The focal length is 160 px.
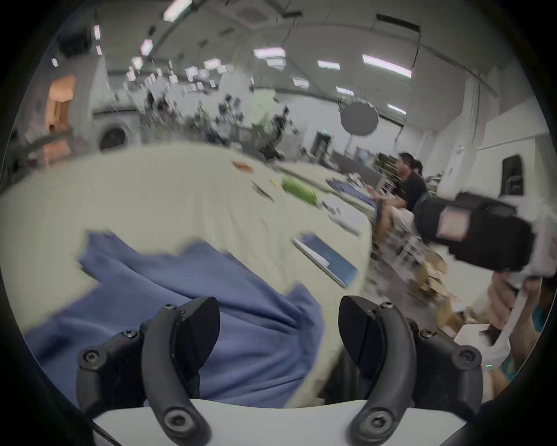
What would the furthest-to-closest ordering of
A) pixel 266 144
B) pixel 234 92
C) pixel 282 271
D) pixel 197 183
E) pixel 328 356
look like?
1. pixel 234 92
2. pixel 266 144
3. pixel 197 183
4. pixel 282 271
5. pixel 328 356

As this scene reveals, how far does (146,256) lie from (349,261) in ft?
1.340

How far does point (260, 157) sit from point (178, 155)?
3.763 meters

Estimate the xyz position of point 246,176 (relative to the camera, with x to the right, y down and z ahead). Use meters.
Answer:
(-0.135, -0.191, 0.649)

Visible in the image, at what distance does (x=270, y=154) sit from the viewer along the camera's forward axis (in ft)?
13.041

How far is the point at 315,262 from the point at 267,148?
13.755 ft

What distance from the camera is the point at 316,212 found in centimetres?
54.2

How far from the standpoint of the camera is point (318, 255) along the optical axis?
33.7 centimetres

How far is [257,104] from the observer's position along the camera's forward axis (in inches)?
181.18

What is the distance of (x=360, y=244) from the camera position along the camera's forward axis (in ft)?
1.475

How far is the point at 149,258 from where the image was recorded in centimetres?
20.2

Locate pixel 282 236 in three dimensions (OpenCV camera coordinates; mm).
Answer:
(9, 29, 368)

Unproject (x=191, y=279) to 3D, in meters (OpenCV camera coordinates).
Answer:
(-0.125, 0.081, 0.206)

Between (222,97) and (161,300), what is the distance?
301.92 inches

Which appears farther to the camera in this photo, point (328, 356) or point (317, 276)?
point (317, 276)

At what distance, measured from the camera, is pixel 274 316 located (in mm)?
195

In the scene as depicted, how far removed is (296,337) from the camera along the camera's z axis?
0.183m

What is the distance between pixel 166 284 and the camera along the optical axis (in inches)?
7.27

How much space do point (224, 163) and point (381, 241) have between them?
1683 mm

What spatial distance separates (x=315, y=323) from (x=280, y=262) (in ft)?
0.428

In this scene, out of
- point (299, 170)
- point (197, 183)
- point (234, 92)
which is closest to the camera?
point (197, 183)

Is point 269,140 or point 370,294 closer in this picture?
point 370,294

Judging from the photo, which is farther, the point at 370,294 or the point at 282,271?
the point at 370,294
